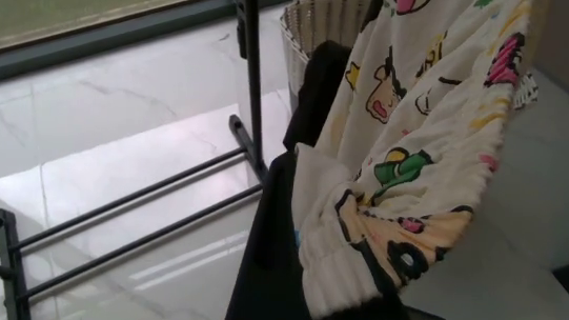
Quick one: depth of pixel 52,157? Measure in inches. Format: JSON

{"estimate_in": 40.8}

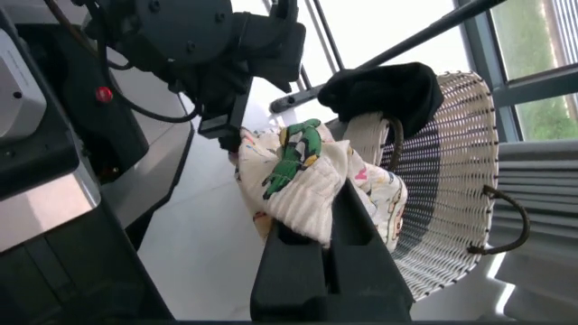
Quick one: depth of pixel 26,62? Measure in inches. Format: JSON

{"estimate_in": 13.7}

